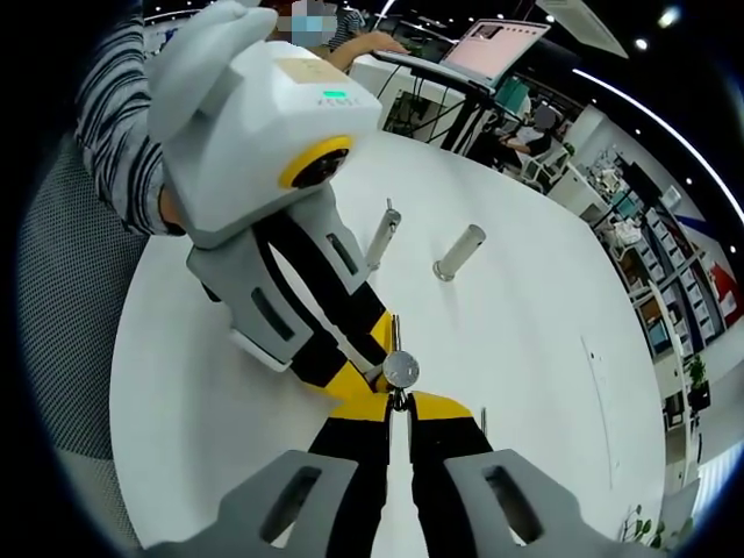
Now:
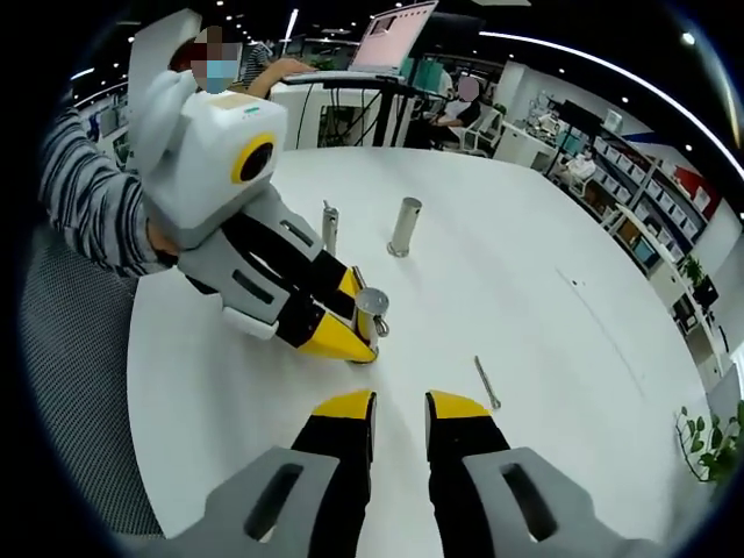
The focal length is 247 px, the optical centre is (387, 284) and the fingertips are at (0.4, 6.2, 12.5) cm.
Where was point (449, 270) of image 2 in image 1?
[487, 310]
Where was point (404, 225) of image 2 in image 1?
[460, 251]
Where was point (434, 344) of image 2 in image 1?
[451, 385]
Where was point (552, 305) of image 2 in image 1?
[567, 373]
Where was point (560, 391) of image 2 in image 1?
[544, 459]
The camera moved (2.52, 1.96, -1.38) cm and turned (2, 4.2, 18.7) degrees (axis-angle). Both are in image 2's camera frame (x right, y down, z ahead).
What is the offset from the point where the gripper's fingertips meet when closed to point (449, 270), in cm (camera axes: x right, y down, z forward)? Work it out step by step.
Same point in image 1: (487, 310)
Lens distortion: too large to triangulate
Estimated depth ~ 27.3 cm
Right of the camera ~ 7.0 cm
Down from the camera ~ -1.6 cm
From the fingertips = (right, down, depth) - fingertips = (7.0, -1.6, 27.3) - (0.4, 6.2, 12.5) = (6.6, -7.8, 14.8) cm
Is that point where the fingertips would close? no
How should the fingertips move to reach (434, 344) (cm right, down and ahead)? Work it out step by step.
Same point in image 1: (451, 385)
Lens distortion: too large to triangulate
Estimated depth ~ 20.5 cm
Right of the camera ~ 4.0 cm
Down from the camera ~ 5.2 cm
From the fingertips = (right, down, depth) - fingertips = (4.0, 5.2, 20.5) - (0.4, 6.2, 12.5) = (3.6, -1.0, 8.0) cm
Is that point where the fingertips would close? no
